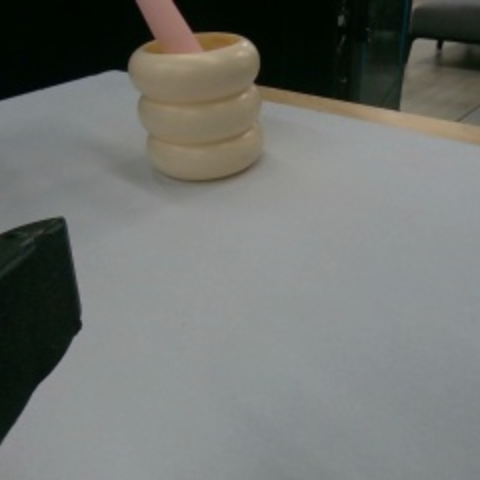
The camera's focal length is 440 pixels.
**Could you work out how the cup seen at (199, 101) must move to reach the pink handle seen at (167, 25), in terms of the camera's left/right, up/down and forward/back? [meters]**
0.023 meters left, 0.055 meters up and 0.004 meters back.

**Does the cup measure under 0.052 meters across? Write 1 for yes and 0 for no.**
0

